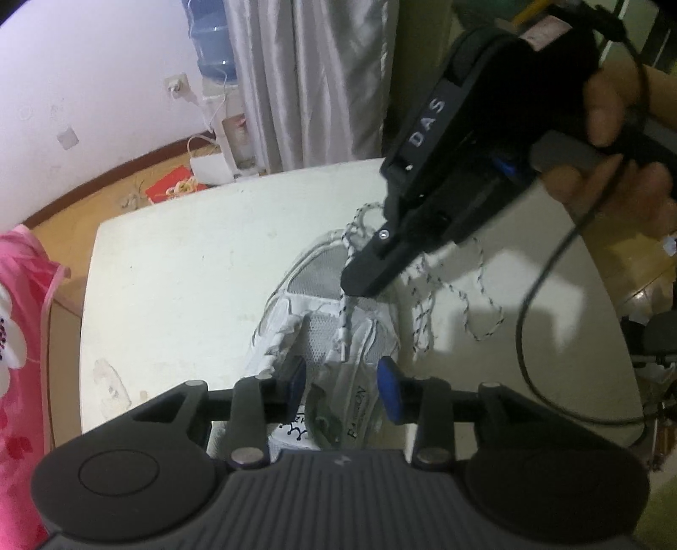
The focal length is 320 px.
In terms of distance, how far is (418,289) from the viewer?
0.850 ft

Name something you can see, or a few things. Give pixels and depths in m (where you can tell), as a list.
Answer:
- cream table (190, 275): 0.265 m
- black cable (520, 339)
- white mesh sneaker (326, 296)
- pink flowered quilt (16, 321)
- red bag (173, 186): 1.001 m

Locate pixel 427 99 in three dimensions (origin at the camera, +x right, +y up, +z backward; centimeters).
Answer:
(3.3, 7.0, -10.0)

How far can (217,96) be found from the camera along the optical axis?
762mm

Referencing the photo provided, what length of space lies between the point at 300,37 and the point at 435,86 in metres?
0.650

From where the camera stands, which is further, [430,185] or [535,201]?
[535,201]

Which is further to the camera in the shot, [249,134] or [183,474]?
[249,134]

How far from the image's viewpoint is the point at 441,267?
0.883ft

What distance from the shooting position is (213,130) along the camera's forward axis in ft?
2.872

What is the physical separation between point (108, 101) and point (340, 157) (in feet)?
3.071

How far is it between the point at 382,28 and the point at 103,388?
26.17 inches

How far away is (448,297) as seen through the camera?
258 millimetres

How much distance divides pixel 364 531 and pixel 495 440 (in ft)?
0.128

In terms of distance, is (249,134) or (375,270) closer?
(375,270)

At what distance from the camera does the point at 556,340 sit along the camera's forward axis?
24.0cm

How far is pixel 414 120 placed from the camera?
0.107 metres

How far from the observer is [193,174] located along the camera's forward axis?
1.027 meters

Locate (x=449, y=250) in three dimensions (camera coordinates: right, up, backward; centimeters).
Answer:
(10.0, 3.3, -27.7)
